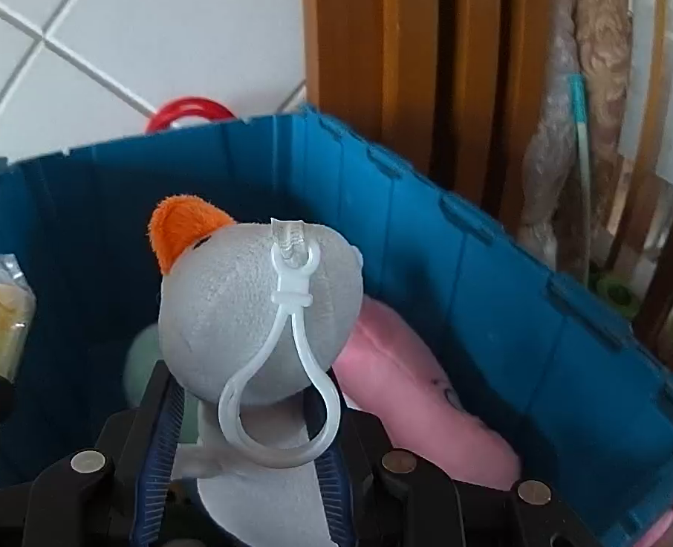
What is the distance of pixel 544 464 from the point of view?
10.55 inches

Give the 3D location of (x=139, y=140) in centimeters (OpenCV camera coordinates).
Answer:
(-23.3, -16.2, 49.8)

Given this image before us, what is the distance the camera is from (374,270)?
0.455 meters

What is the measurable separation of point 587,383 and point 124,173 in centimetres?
52.3

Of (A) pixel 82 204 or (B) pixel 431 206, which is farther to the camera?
(A) pixel 82 204

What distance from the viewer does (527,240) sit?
1.034 m

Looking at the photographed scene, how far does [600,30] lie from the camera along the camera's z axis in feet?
2.632

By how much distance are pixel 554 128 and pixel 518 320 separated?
0.763m

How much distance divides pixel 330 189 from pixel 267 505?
1.442 feet

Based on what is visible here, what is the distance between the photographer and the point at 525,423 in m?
0.286

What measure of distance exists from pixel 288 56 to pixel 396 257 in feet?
1.668

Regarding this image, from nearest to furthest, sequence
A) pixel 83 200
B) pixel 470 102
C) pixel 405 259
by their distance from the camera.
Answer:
pixel 405 259, pixel 83 200, pixel 470 102

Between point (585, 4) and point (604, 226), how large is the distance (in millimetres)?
642

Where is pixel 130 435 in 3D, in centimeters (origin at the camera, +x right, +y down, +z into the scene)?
(-4.0, 3.3, 8.0)

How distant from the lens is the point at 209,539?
0.328 metres

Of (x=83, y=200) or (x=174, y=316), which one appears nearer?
(x=174, y=316)

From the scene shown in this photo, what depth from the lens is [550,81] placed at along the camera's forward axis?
838 millimetres

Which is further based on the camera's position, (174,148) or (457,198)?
(174,148)

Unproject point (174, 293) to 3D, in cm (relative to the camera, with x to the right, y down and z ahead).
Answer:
(-3.5, 0.5, 9.5)

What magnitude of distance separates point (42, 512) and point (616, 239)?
1433mm

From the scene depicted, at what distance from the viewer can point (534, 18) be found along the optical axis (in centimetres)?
73.1

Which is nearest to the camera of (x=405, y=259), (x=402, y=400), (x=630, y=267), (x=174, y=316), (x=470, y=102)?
(x=174, y=316)

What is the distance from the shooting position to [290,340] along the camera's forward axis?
3.76 inches
